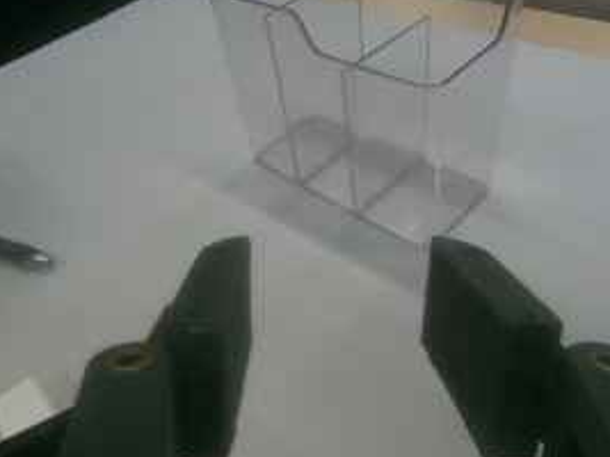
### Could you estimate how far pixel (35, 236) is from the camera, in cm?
28.1 cm

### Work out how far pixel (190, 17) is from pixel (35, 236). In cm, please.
28.5 cm

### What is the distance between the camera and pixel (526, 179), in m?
0.262 m

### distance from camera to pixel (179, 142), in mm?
329 mm

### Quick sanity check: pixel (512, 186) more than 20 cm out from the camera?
yes

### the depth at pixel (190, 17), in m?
0.473 m

